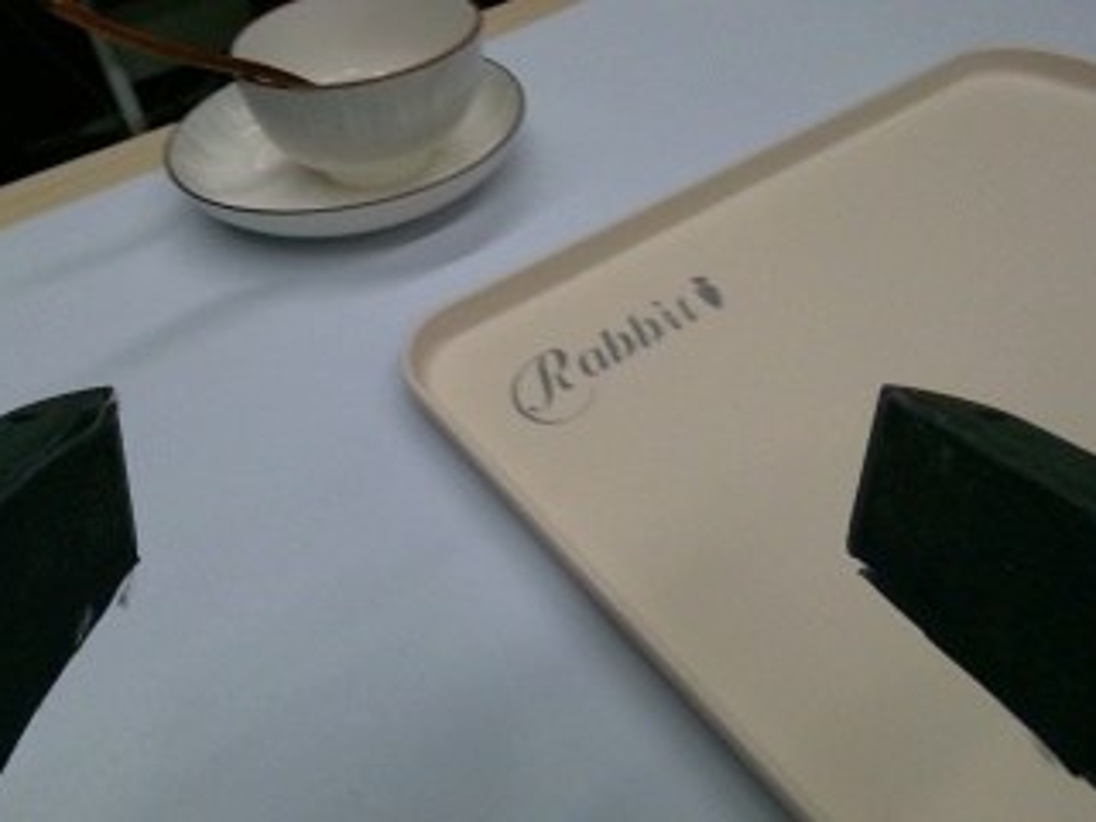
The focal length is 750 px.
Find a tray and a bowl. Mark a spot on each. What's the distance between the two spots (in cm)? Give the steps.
Tray: pixel (926, 251), depth ≈ 29.6 cm
Bowl: pixel (392, 53), depth ≈ 37.7 cm
Difference in the image plane ≈ 24.9 cm
Depth difference = 37.7 - 29.6 = 8.1 cm
Distance = √(difference in the image plane² + depth difference²) = √(24.9² + 8.1²) = 26.2 cm
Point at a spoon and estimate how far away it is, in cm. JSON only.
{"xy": [234, 63], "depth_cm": 30.6}
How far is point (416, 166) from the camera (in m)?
0.352
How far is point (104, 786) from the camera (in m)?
0.192
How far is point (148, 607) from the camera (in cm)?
22.7
